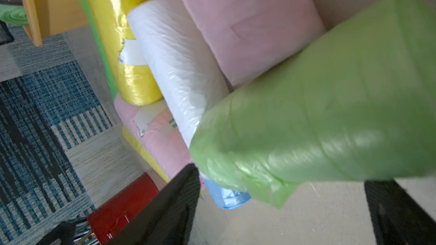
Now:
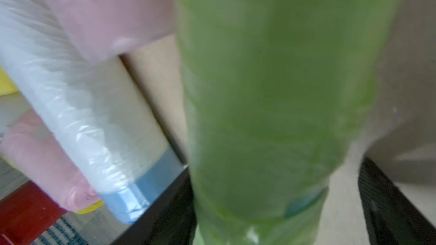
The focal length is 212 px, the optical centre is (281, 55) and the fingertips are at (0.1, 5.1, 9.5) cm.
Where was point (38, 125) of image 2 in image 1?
[164, 124]
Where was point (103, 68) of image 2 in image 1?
[212, 78]
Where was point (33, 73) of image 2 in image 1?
[171, 80]
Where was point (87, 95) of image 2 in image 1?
[202, 98]
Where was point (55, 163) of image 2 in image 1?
[175, 152]
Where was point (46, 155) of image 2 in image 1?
[169, 147]
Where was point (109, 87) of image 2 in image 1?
[214, 93]
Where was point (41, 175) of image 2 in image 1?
[166, 162]
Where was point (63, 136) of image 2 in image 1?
[185, 128]
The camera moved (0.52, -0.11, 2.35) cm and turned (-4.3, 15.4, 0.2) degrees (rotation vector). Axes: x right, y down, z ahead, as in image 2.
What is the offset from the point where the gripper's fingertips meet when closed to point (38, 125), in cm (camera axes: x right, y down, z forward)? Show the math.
Same point in image 1: (164, 124)
Lens distortion: small
Without the rotation = (164, 124) rotated by (4.3, -15.4, -0.2) degrees = (79, 120)
Parallax in x = 79 − 38 = 41 px
Pixels from centre = 79 − 281 = -202 px
Depth = (focal length × move right − pixels from centre × move ahead) ÷ parallax = (212 × 0.52 − (-202) × 2.35) ÷ 41 = (110.24 − (-474.7)) ÷ 41 = 584.94 ÷ 41 = 14.3 cm
Right of the camera ≈ -16.5 cm
Down from the camera ≈ 4.4 cm
From the fingertips = (right, down, depth) − fingertips = (-16.5, 4.4, 14.3) − (0.1, 5.1, 9.5) = (-16.6, -0.7, 4.8) cm
Between the fingers? no
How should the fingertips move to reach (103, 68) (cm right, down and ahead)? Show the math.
Same point in image 1: (212, 78)
Lens distortion: small
Without the rotation = (212, 78) rotated by (4.3, -15.4, -0.2) degrees = (142, 64)
Parallax in x = 142 − 103 = 39 px
Pixels from centre = 142 − 281 = -139 px
Depth = (focal length × move right − pixels from centre × move ahead) ÷ parallax = (212 × 0.52 − (-139) × 2.35) ÷ 39 = (110.24 − (-326.65)) ÷ 39 = 436.89 ÷ 39 = 11.2 cm
Right of the camera = (x − centre x) × depth ÷ focal length = (103 − 281) × 11.2 ÷ 212 = -9.4 cm
Down from the camera = (y − centre y) × depth ÷ focal length = (68 − 55) × 11.2 ÷ 212 = 0.7 cm
From the fingertips = (right, down, depth) − fingertips = (-9.4, 0.7, 11.2) − (0.1, 5.1, 9.5) = (-9.5, -4.4, 1.7) cm
Between the fingers? no
